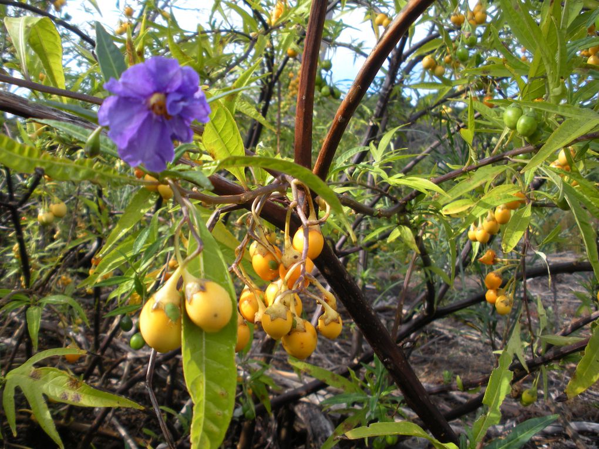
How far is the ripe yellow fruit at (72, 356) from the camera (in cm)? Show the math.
Edges: (71, 344), (71, 363)
Real size ≈ 2.7 cm
Size in pixels = 363 - 344 = 19 px
Focal length ≈ 430 px
Depth = focal length · real size / size in pixels = 430 · 2.7 / 19 = 61.1 cm
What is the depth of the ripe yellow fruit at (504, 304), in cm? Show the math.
Edges: (503, 294), (503, 315)
Real size ≈ 2.4 cm
Size in pixels = 315 - 294 = 21 px
Depth = focal length · real size / size in pixels = 430 · 2.4 / 21 = 49.1 cm
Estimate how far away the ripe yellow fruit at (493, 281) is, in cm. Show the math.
Edges: (493, 271), (493, 289)
Real size ≈ 2.1 cm
Size in pixels = 289 - 271 = 18 px
Depth = focal length · real size / size in pixels = 430 · 2.1 / 18 = 50.2 cm
